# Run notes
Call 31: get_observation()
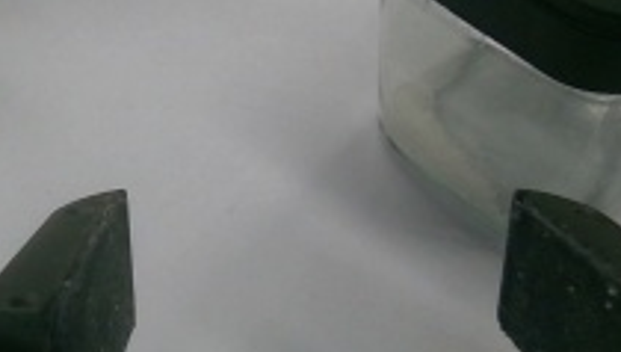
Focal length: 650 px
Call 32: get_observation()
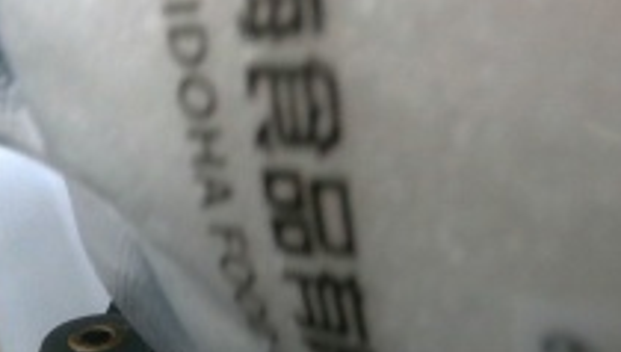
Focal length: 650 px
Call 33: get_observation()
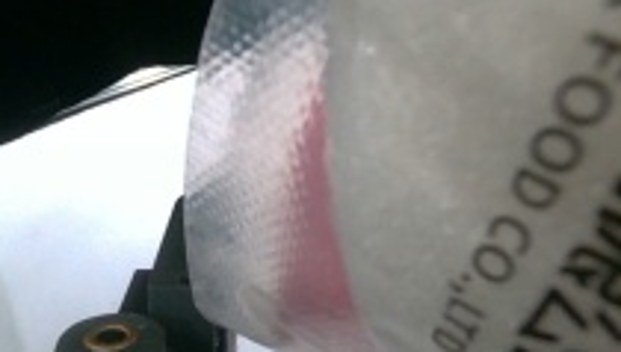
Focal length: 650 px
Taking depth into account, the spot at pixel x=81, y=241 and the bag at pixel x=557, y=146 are 24.5 cm apart.
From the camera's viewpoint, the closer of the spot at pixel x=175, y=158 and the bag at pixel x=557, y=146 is the bag at pixel x=557, y=146.
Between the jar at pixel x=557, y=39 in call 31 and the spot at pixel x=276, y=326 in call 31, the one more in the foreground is the jar at pixel x=557, y=39 in call 31.
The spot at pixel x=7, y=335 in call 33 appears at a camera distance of 23.2 cm.
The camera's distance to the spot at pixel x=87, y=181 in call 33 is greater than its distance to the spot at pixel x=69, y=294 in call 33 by 4.2 cm.
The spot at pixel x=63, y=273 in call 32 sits 22.4 cm from the camera.
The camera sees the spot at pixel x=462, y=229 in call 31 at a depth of 18.6 cm.
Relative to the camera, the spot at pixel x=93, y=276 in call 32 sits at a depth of 22.1 cm.
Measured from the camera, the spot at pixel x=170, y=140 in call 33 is 30.2 cm away.
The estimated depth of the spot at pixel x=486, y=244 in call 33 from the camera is 5.2 cm.
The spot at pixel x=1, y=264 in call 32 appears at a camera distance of 23.3 cm.
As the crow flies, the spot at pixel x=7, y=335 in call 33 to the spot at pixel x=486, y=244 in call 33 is 22.8 cm.
